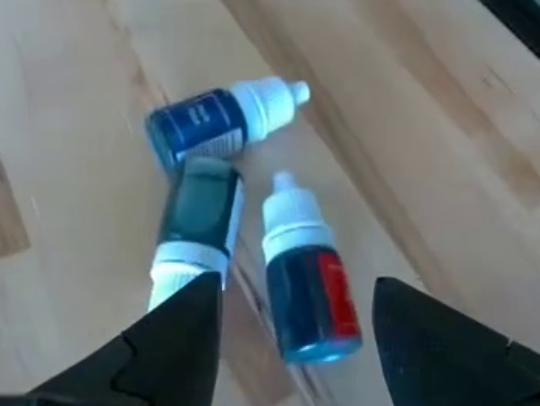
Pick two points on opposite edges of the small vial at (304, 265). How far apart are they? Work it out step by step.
Real size ≈ 1.8 cm
Endpoints: (267, 273), (340, 259)
Size in pixels = √((340 - 267)² + (273 - 259)²) = 74 px
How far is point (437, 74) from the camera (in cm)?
17.9
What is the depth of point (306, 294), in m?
0.113
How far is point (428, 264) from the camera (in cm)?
14.0
